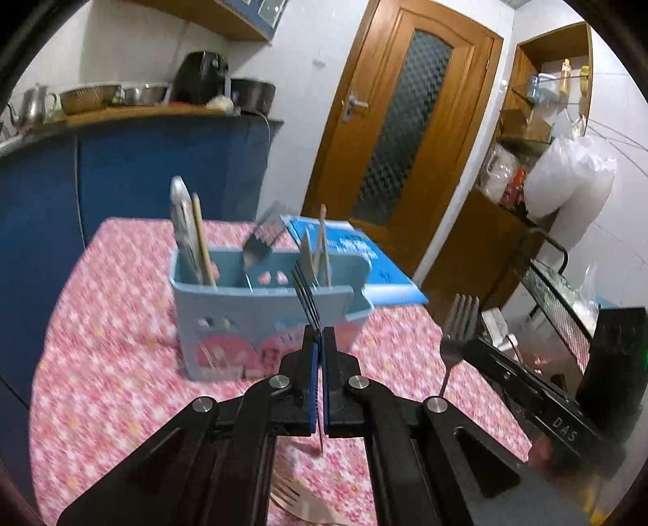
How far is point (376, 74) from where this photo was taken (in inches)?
39.51

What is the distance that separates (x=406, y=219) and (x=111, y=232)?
1.48 metres

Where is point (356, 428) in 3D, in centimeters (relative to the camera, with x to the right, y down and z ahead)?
(1.0, 4.8, 6.4)

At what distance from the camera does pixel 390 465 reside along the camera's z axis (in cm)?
4.4

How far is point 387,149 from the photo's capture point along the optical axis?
4.125 ft

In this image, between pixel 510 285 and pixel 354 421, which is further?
pixel 510 285

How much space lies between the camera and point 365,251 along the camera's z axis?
20.87 inches

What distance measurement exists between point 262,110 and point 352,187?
682 mm

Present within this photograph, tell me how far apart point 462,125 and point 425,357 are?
1439 mm

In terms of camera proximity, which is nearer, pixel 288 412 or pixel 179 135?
pixel 288 412

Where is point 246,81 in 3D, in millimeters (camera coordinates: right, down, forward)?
(-397, -969, 963)

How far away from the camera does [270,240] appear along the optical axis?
216mm

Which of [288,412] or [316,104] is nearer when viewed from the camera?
[288,412]

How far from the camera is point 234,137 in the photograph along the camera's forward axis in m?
0.90

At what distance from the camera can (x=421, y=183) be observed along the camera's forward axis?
1.34 m

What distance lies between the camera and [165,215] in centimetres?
66.8

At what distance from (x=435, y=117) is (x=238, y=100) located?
108.6 cm

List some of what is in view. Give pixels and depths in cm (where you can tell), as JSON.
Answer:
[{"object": "light blue utensil box", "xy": [260, 319], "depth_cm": 18.3}, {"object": "wooden door", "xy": [404, 132], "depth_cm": 119.6}, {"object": "flowered tablecloth", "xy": [101, 384]}, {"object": "metal fork", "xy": [306, 293]}]
